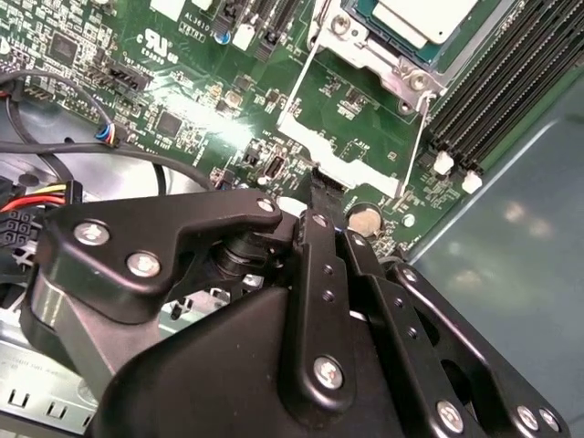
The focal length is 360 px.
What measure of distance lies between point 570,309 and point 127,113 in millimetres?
217

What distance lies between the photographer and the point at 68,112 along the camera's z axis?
0.201 m

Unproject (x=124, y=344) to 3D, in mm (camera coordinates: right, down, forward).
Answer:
(-30, 23, 64)

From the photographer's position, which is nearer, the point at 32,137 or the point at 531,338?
the point at 531,338

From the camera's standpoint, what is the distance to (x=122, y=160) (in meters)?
0.216

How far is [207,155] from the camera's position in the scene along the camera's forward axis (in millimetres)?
200

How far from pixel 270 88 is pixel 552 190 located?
0.141 m

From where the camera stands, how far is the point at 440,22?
0.158 m

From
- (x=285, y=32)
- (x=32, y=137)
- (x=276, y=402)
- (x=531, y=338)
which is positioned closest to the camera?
(x=276, y=402)

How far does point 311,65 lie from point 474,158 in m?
0.100

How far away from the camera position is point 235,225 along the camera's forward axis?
0.102 metres

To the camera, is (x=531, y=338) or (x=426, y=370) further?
(x=531, y=338)

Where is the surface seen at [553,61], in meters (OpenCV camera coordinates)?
(0.126, -0.075, 0.172)

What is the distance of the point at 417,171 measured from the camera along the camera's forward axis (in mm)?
204

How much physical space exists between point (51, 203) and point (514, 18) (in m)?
0.233

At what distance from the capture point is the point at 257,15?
161 millimetres

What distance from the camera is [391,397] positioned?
0.074 m

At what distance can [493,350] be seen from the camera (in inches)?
3.96

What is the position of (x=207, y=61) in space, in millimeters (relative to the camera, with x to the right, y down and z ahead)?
(-41, -76, 176)

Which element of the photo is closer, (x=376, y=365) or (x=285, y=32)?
(x=376, y=365)

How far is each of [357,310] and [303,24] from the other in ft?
0.438

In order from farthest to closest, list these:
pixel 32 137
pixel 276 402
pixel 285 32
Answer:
pixel 32 137 > pixel 285 32 > pixel 276 402
